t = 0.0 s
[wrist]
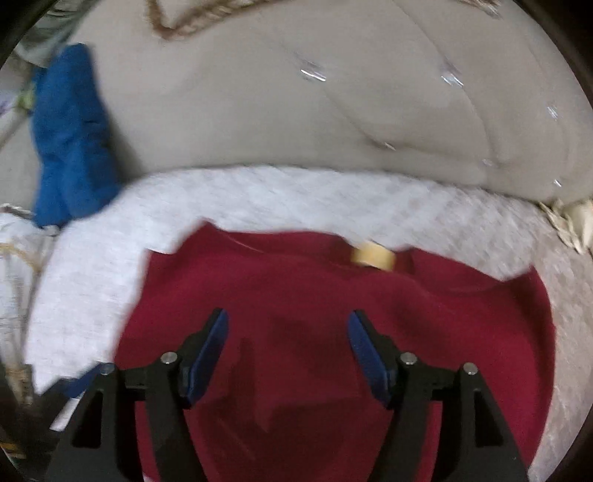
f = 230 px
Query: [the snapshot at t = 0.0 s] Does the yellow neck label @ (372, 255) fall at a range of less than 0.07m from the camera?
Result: No.
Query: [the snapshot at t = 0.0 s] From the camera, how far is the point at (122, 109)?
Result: Its depth is about 0.300m.
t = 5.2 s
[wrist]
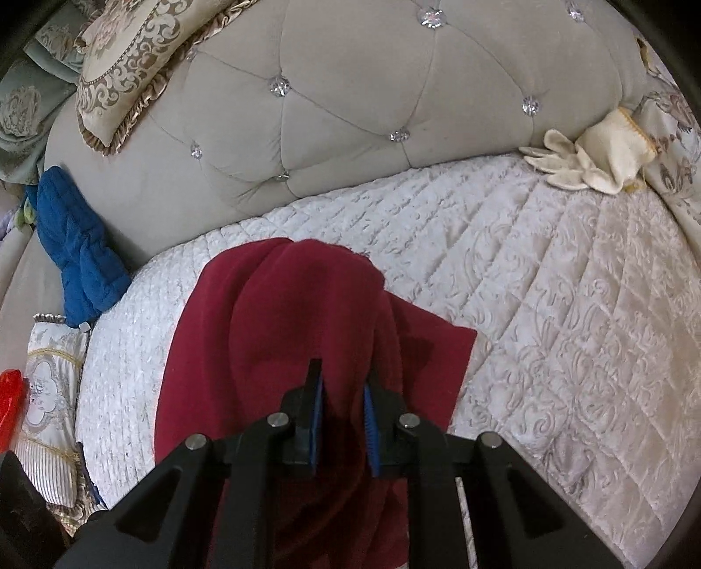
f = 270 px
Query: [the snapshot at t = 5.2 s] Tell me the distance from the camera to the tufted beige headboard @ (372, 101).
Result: Around 0.202m.
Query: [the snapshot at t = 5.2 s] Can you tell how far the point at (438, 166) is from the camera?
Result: The camera is 0.258m from the point at (438, 166).
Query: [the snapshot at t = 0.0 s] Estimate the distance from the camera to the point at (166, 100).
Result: I'd estimate 0.274m.
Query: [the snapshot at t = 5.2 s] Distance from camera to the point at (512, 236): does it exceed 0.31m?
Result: No.
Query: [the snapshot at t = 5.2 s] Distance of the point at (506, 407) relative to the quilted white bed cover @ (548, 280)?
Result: Estimated: 0.090m.
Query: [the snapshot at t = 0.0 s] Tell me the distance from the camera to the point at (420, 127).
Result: It's roughly 0.194m from the lens.
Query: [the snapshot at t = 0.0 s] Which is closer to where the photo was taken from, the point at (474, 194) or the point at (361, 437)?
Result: That's the point at (361, 437).
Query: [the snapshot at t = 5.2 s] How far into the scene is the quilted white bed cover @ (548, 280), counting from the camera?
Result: Approximately 0.143m.
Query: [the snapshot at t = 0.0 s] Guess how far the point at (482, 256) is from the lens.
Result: Maybe 0.163m.
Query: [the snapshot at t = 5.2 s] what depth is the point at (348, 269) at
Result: 0.132m or so.
